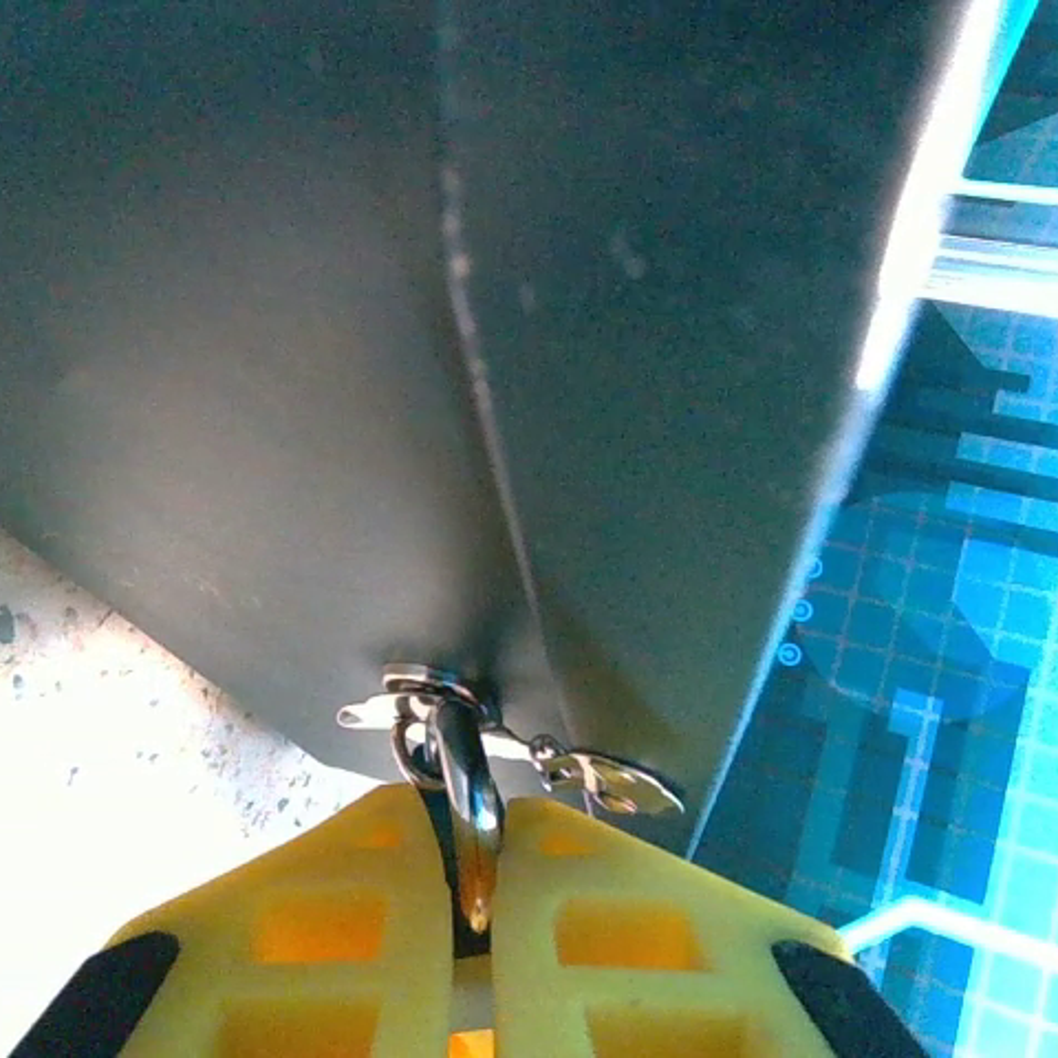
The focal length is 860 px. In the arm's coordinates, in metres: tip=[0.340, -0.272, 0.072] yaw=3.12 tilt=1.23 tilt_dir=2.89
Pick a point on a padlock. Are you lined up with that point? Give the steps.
Padlock: at (466, 761)
Going straight down, the gripper lands at: (39, 690)
Gap right in the image ≈ -0.001 m
Gap up in the image ≈ 0.017 m, after correcting for the viewing angle (in raw pixels, the point is below the landing spot)
Image right, in the arm's axes = (cos(yaw), sin(yaw)) = (cos(3.12), sin(3.12)) = (-1.000, 0.022)
Image up, in the arm's axes = (-sin(yaw), cos(yaw)) = (-0.022, -1.000)
Move = gap right × image right + gap up × image up = -0.001 × (-1.000, 0.022) + 0.017 × (-0.022, -1.000) = (0.001, -0.017) m
Goal = tip + move = (0.340, -0.272) + (0.001, -0.017) = (0.341, -0.289) m
Distance to move = √(0.001² + (-0.017)²) = 0.017 m
Lined up (within 0.02 m)? 0.017 < 0.02, so yes
